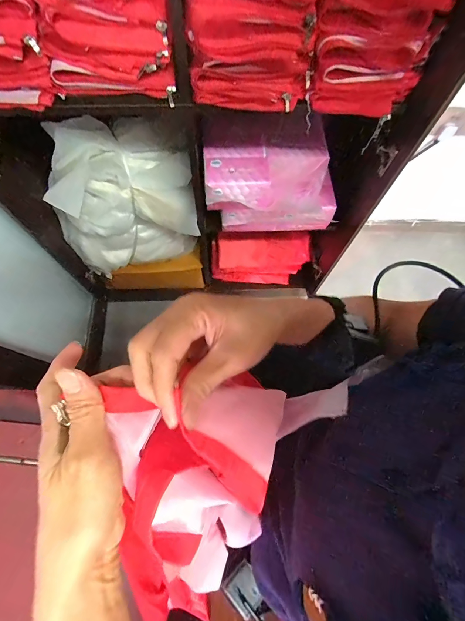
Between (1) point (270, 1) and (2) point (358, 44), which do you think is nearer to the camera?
(1) point (270, 1)

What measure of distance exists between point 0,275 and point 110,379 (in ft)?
2.807

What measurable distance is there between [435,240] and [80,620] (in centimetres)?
181.6

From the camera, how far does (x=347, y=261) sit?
5.351 feet

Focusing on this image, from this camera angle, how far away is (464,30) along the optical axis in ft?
1.348

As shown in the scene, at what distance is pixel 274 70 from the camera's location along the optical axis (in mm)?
457

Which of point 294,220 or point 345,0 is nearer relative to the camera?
point 345,0

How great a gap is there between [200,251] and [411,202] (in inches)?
37.74

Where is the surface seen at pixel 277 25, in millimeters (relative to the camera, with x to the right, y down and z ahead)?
(62, -391, 405)

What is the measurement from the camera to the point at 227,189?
0.654 m

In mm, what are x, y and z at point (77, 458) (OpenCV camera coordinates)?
(-84, 80, 159)

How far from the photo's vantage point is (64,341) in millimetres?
1008

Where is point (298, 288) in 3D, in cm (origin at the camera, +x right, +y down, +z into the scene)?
(26.6, -9.0, 119.1)

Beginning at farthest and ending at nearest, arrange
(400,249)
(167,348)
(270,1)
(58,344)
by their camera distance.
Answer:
1. (400,249)
2. (58,344)
3. (270,1)
4. (167,348)

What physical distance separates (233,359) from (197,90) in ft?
1.584

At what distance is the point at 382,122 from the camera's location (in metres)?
0.525

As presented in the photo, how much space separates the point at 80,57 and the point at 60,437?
1.756ft

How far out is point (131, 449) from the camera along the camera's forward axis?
0.197 metres

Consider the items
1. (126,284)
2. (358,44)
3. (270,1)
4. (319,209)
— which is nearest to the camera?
(270,1)

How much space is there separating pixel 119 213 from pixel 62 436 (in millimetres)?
667

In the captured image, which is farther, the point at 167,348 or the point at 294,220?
the point at 294,220

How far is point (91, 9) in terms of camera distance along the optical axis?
1.321 ft

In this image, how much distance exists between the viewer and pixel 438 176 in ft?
3.756
